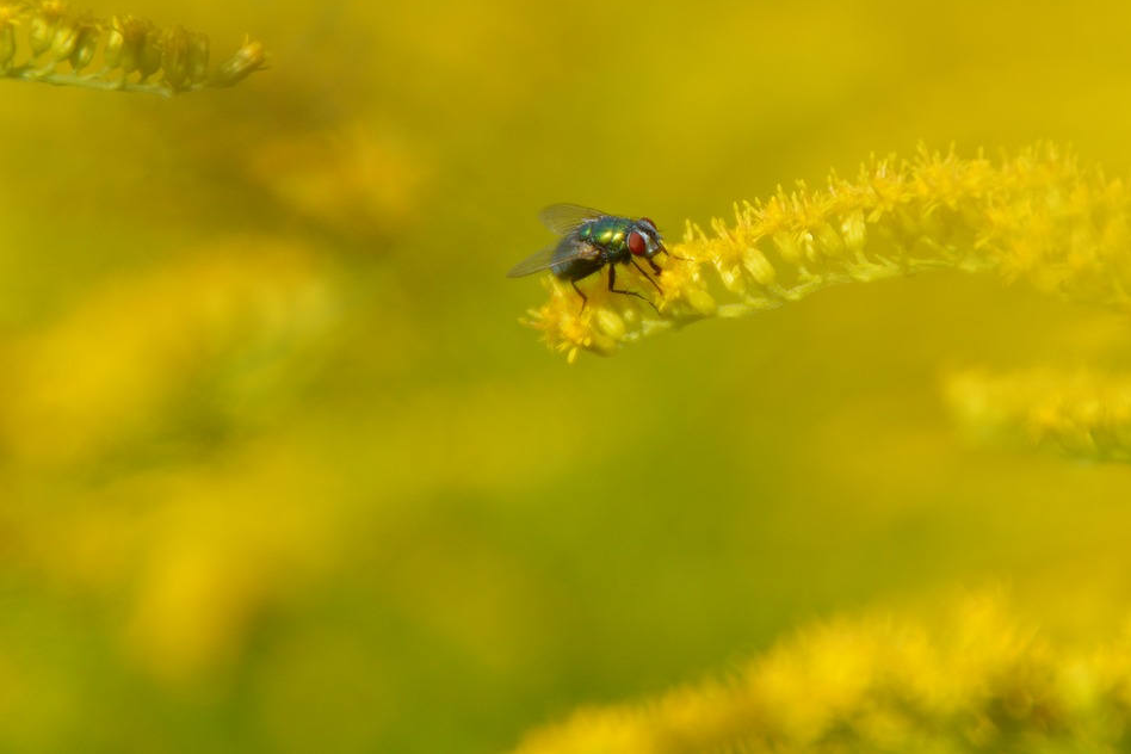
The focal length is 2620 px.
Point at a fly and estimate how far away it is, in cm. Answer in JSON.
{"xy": [594, 247], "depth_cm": 16.6}
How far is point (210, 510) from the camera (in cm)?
21.9
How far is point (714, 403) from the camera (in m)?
0.21
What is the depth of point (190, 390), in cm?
18.7
